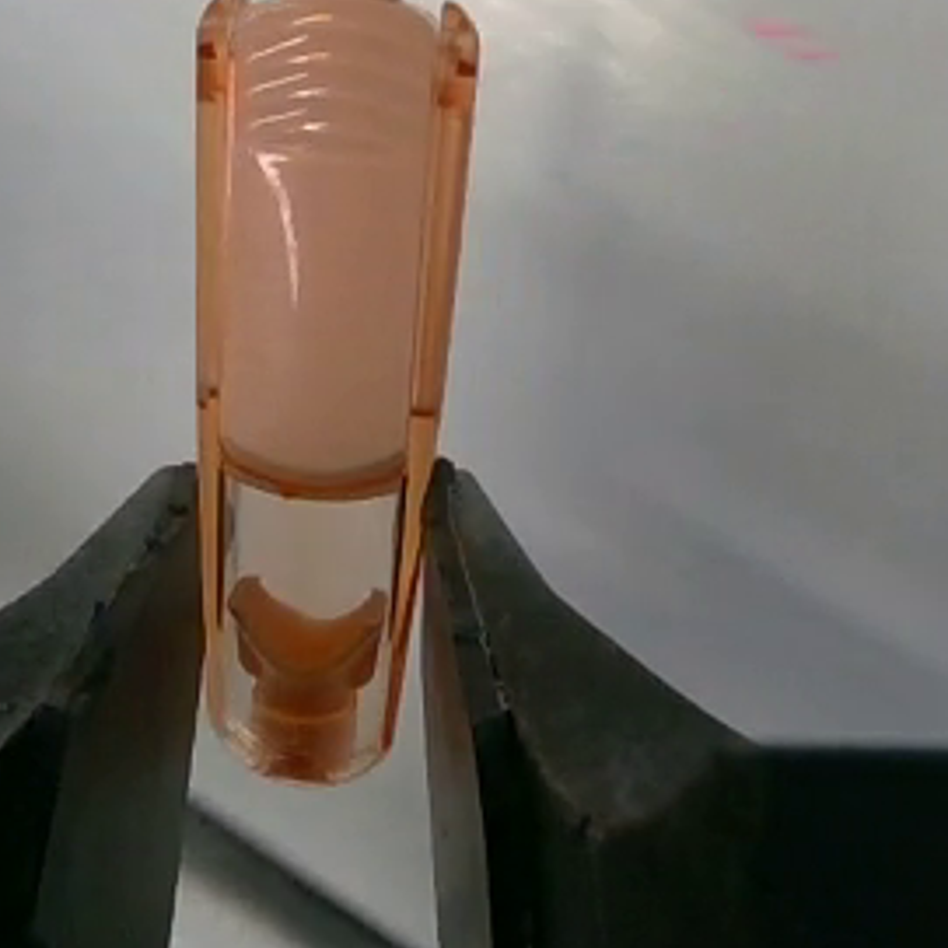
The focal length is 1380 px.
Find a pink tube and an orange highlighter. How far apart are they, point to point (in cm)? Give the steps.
Pink tube: pixel (323, 253), depth ~ 12.8 cm
Orange highlighter: pixel (327, 376), depth ~ 13.1 cm
Gap in the image plane ~ 1.1 cm
Depth gap = 13.1 - 12.8 = 0.3 cm
Total distance = sqrt(gap in the image plane**2 + depth gap**2) = sqrt(1.1**2 + 0.3**2) = 1.1 cm
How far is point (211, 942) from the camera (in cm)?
25.5
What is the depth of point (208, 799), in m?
0.258
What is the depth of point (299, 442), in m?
0.132
